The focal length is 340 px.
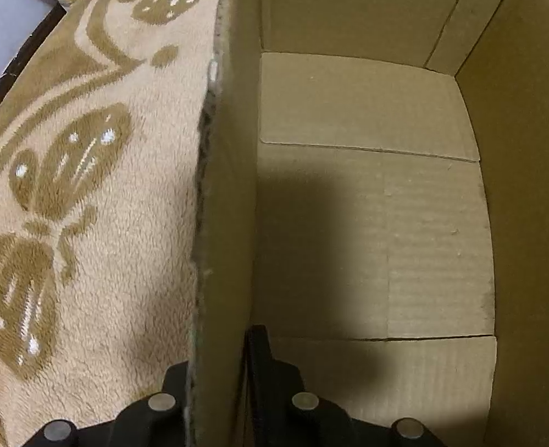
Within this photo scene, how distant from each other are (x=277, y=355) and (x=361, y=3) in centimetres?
18.4

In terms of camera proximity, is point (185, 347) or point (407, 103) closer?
point (185, 347)

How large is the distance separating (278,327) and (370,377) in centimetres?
5.1

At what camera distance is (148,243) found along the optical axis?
17.4 cm

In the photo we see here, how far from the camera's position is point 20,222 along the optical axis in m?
0.188

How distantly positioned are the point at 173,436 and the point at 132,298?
4.49 inches

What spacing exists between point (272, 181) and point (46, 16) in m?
1.175

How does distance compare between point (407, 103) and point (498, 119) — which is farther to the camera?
point (407, 103)

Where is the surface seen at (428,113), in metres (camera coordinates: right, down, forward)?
(0.095, -0.068, 0.186)

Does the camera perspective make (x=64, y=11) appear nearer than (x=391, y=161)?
No

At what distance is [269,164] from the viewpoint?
0.565ft

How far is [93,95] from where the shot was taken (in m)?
0.217

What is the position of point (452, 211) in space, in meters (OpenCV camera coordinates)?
(0.098, -0.008, 0.169)

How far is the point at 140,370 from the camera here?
15.1 centimetres

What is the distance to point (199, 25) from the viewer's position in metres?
0.230

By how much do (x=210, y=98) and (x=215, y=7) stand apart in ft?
0.781

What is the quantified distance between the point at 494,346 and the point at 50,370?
0.834 feet

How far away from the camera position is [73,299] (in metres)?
0.166

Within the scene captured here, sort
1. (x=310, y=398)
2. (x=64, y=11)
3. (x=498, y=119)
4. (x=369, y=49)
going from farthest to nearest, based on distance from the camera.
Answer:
(x=64, y=11)
(x=369, y=49)
(x=498, y=119)
(x=310, y=398)

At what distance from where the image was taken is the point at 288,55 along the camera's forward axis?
0.634ft

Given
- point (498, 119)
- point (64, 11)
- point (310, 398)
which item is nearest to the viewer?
point (310, 398)

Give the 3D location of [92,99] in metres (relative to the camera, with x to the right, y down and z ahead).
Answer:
(-0.133, -0.096, 0.216)

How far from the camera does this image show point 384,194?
0.170 meters
